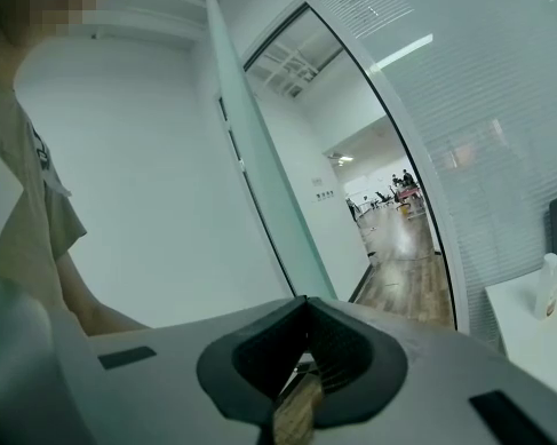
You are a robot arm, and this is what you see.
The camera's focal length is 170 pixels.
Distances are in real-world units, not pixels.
[INFO] point column 387, row 273 → point column 173, row 245 length: 261.5cm
[INFO] point column 255, row 233 z distance from camera: 112.4cm
[INFO] larger camera distance point column 340, row 89 or point column 157, row 132: point column 340, row 89
[INFO] point column 189, row 193 depth (from camera): 109.5cm
